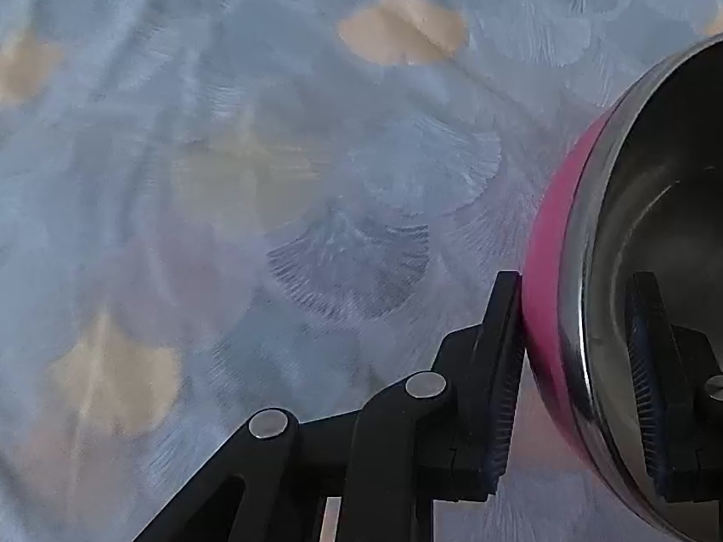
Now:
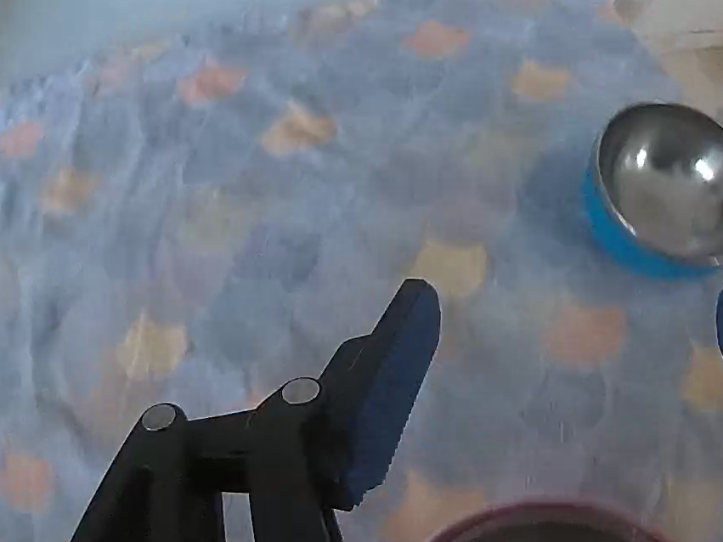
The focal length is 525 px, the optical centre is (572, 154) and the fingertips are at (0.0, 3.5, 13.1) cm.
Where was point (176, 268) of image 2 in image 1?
[167, 240]
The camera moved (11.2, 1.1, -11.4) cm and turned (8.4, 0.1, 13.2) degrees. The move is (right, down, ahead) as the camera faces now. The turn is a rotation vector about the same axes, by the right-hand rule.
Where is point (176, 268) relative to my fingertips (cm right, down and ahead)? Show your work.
Match in image 1: (167, 240)
Lens distortion: noticeable, but triangulation still works here
Corrected for the turn = (167, 240) rotated by (-8.4, -0.1, -13.2) degrees = (186, 418)
Parallax in y = 418 - 268 = 150 px
Pixels from centre = 418 - 154 = 264 px
Depth = (focal length * move down - pixels from centre * move ahead) / parallax = (525 * 1.1 - 264 * (-11.4)) / 150 = (577.5 - (-3009.6)) / 150 = 3587.1 / 150 = 23.9 cm
Right of the camera ~ -23.5 cm
Down from the camera ~ 6.7 cm
From the fingertips = (right, down, depth) - fingertips = (-23.5, 6.7, 23.9) - (0.0, 3.5, 13.1) = (-23.5, 3.2, 10.8) cm
Between the fingers? no
